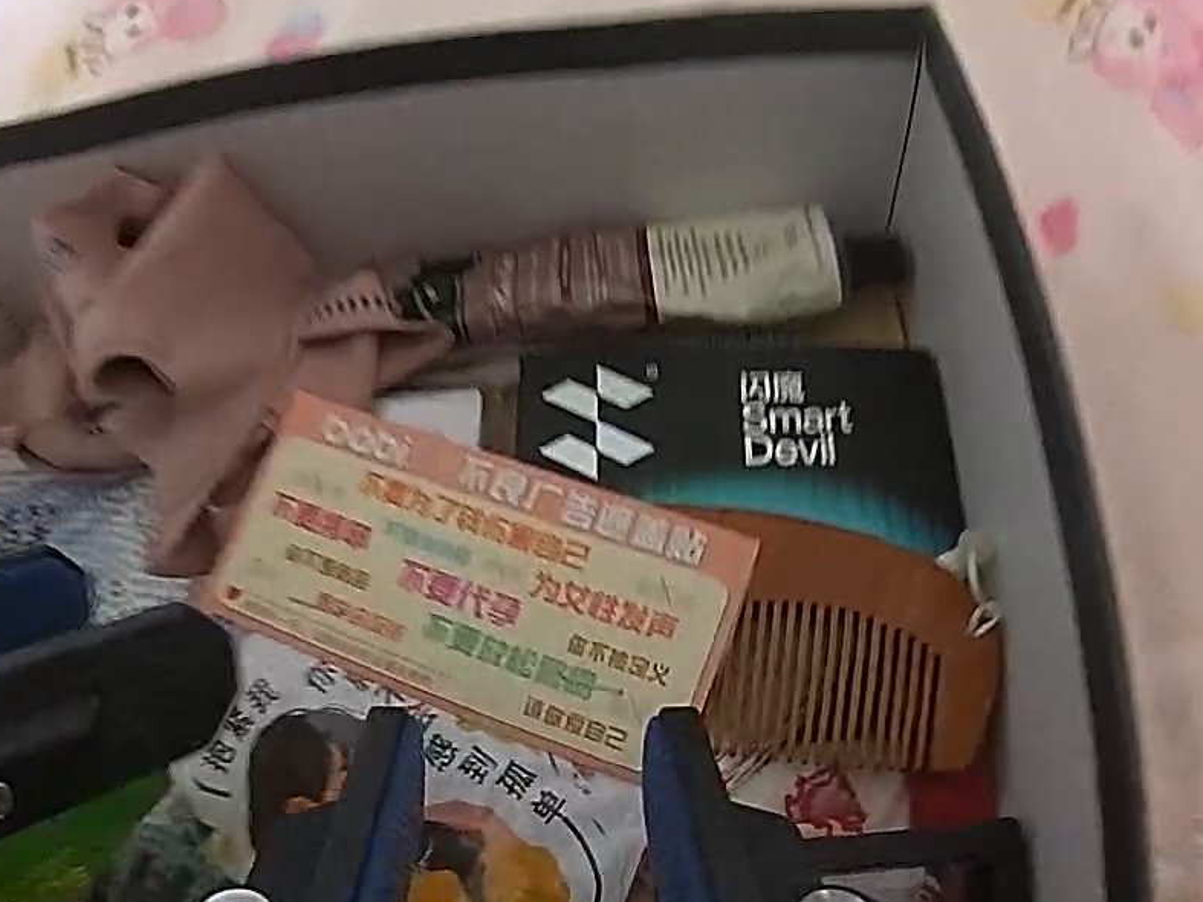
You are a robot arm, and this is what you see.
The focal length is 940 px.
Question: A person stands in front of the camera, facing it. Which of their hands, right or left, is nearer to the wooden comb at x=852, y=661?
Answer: Left.

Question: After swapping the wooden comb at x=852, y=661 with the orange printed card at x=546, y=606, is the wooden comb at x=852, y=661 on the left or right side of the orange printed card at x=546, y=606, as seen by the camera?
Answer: Left.

